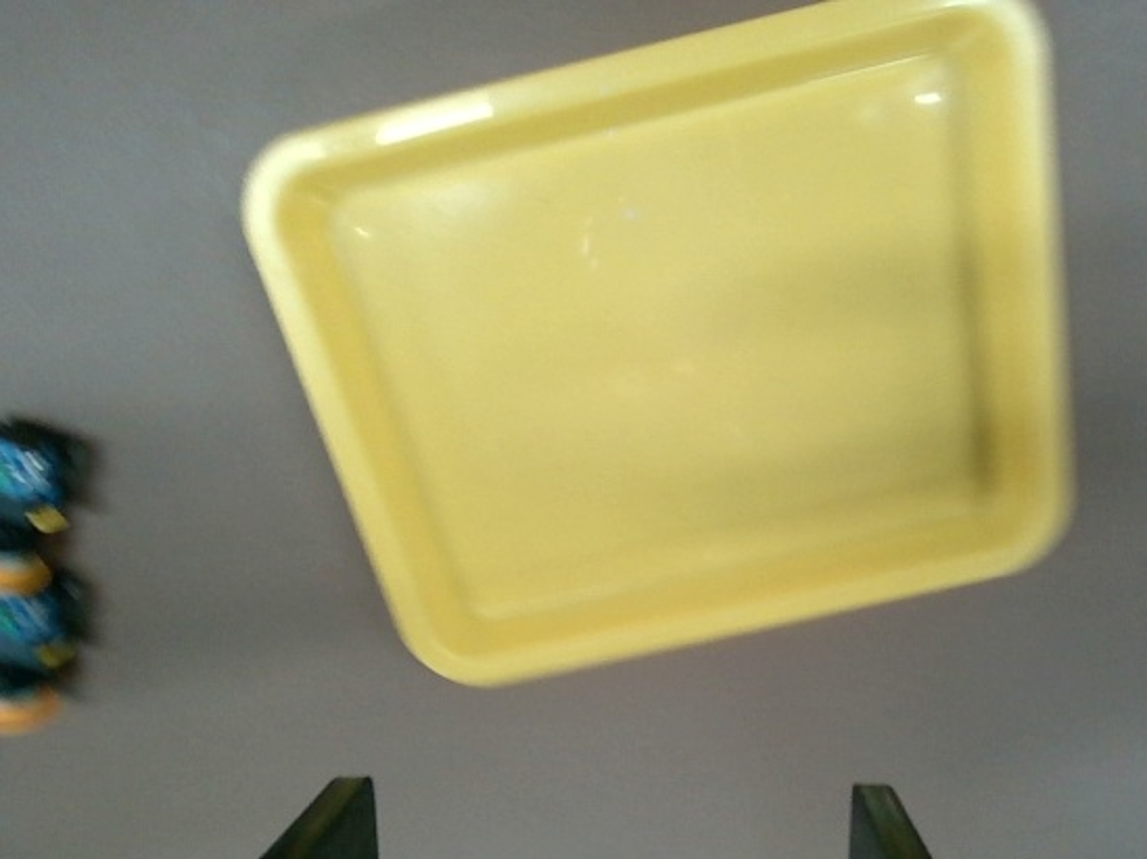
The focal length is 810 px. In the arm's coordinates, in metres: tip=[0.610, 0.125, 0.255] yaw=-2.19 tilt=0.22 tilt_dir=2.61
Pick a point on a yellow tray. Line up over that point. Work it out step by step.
Yellow tray: pixel (690, 356)
Spot straight below the gripper: (636, 458)
Offset right in the picture ≈ 0.027 m
Offset up in the picture ≈ 0.050 m
Picture right, in the arm's axes = (cos(yaw), sin(yaw)) = (cos(-2.19), sin(-2.19)) = (-0.580, -0.814)
Picture up, in the arm's axes = (-sin(yaw), cos(yaw)) = (0.814, -0.580)
Move = offset right * picture right + offset up * picture up = 0.027 * (-0.580, -0.814) + 0.050 * (0.814, -0.580) = (0.025, -0.051) m
New position = tip + move = (0.610, 0.125) + (0.025, -0.051) = (0.635, 0.074) m
Length of the move = sqrt(0.025^2 + (-0.051)^2) = 0.057 m
Lined up already (within 0.02 m)? 0.057 >= 0.02, so no
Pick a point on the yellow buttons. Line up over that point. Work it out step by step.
Yellow buttons: pixel (30, 609)
Spot straight below the gripper: (636, 458)
Offset right in the picture ≈ -0.297 m
Offset up in the picture ≈ -0.064 m
Picture right, in the arm's axes = (cos(yaw), sin(yaw)) = (cos(-2.19), sin(-2.19)) = (-0.580, -0.814)
Picture up, in the arm's axes = (-sin(yaw), cos(yaw)) = (0.814, -0.580)
Move = offset right * picture right + offset up * picture up = -0.297 * (-0.580, -0.814) + (-0.064) * (0.814, -0.580) = (0.120, 0.279) m
New position = tip + move = (0.610, 0.125) + (0.120, 0.279) = (0.730, 0.404) m
Length of the move = sqrt(0.120^2 + 0.279^2) = 0.304 m
Lined up already (within 0.02 m)? 0.304 >= 0.02, so no
